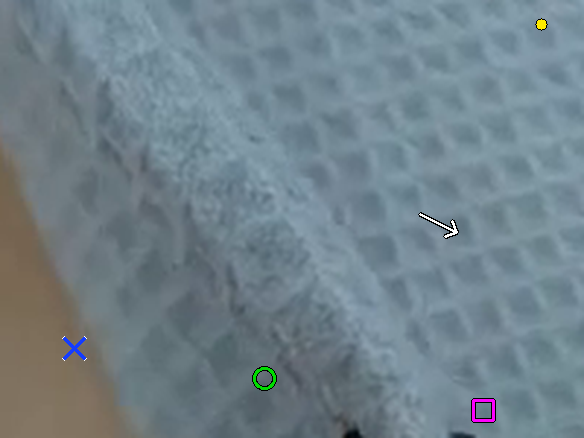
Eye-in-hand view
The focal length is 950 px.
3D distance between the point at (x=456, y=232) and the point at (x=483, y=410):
2.9 cm
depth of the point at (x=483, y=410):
14.2 cm
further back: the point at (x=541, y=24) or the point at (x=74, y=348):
the point at (x=541, y=24)
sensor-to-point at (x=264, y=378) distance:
13.0 cm
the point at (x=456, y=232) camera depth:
15.3 cm
